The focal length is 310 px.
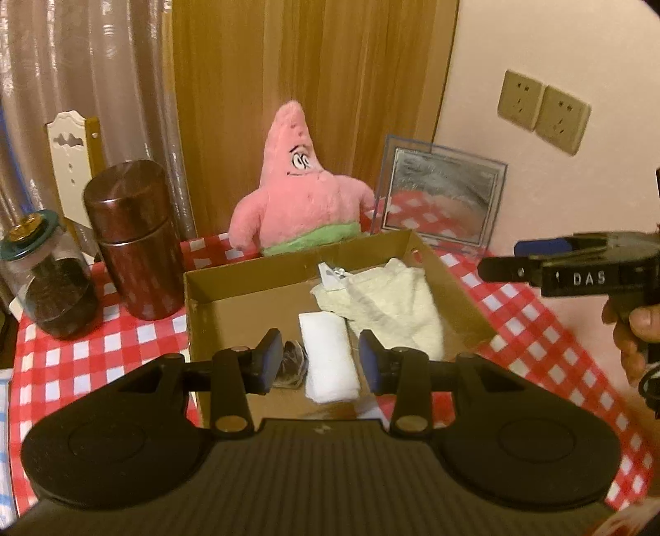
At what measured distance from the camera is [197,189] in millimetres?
455

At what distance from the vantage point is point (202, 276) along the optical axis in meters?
0.370

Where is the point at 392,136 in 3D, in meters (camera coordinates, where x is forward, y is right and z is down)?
(0.457, 0.112, -0.200)

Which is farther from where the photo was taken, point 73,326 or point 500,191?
point 500,191

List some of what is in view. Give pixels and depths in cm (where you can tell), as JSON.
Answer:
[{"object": "cream towel", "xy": [388, 305], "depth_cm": 36.0}, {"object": "open cardboard box", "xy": [231, 305], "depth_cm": 40.3}, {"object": "glass jar", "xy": [50, 285]}, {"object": "framed mirror", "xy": [441, 198]}, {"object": "white rolled cloth", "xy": [328, 359], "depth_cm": 33.1}, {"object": "brown canister", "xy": [136, 243], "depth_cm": 30.4}]

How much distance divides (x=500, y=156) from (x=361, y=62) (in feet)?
0.966

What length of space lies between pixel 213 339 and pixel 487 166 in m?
0.492

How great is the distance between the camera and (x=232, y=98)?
38.6cm

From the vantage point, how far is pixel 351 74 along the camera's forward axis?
17.09 inches

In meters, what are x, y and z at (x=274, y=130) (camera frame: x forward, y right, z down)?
(0.419, -0.070, -0.193)

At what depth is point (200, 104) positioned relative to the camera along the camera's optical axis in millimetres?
370

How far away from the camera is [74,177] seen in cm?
70.6

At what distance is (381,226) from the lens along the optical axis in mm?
515

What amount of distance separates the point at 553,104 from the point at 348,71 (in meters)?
0.338

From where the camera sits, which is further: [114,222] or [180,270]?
[180,270]

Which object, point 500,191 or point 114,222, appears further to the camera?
point 500,191

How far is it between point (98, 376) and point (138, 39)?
1.138 m

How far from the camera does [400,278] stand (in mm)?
379
